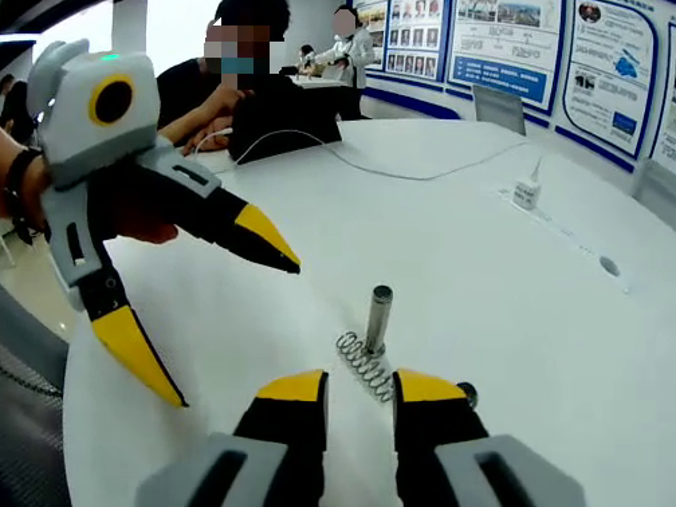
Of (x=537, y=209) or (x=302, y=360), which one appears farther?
(x=537, y=209)

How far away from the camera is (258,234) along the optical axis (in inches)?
5.98

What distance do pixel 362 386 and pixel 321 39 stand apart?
16.070 feet

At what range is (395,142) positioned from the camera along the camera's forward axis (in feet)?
1.848

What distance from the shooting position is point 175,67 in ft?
1.860

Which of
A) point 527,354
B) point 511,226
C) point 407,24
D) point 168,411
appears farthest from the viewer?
point 407,24

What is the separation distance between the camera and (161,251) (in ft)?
0.871

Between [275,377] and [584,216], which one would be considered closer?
[275,377]

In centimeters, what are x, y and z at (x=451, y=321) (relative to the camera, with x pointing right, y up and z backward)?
(8.8, -5.4, -20.4)

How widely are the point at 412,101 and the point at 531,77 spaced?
63.36 inches

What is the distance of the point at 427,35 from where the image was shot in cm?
225.2

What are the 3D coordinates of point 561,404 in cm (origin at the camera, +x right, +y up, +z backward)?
(15.6, -11.3, -13.3)

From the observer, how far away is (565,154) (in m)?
1.481

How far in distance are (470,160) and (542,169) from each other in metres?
0.215

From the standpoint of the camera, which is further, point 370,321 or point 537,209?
point 537,209

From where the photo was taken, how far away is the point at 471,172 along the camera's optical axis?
0.453 meters

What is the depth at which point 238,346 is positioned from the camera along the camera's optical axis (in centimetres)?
18.5

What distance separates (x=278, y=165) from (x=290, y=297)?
294 mm

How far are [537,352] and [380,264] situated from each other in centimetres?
16.0

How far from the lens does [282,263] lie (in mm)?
162

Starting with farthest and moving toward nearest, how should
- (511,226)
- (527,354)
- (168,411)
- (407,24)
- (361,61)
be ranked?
(407,24) > (361,61) > (511,226) > (527,354) > (168,411)

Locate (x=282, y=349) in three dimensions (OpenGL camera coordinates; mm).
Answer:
(-39, -67, -186)

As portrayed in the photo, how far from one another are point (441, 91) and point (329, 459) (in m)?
3.107
